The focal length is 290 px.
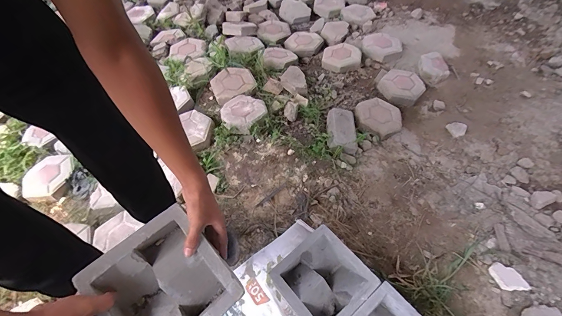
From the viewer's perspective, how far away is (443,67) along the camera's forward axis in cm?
149.8

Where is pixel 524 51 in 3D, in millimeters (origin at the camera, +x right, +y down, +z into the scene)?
(1396, -608, 1637)

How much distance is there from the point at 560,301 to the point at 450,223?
0.34m

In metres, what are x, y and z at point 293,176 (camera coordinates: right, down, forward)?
(0.047, 0.069, 1.096)

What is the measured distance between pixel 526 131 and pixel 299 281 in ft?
4.34

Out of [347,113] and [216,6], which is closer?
[347,113]

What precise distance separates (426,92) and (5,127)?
2.05 meters

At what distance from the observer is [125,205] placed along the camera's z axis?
0.74m

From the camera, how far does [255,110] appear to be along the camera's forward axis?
4.027 ft

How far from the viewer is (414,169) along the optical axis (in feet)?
3.81

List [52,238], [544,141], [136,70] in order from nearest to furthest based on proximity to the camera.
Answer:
[136,70] → [52,238] → [544,141]

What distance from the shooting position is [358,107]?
1.30 m

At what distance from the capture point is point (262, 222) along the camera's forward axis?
1.02 m

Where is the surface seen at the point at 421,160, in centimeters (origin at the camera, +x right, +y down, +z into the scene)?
(58.8, 1.2, 120.1)

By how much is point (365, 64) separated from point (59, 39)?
1.34m

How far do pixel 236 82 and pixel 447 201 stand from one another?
1.02 metres

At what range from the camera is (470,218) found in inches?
40.69

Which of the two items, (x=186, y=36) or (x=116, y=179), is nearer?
(x=116, y=179)

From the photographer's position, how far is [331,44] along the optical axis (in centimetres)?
160.4

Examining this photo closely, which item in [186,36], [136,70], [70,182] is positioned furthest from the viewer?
[186,36]

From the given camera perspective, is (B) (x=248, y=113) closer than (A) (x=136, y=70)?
No

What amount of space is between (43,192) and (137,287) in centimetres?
91.3

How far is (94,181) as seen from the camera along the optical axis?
3.811 feet
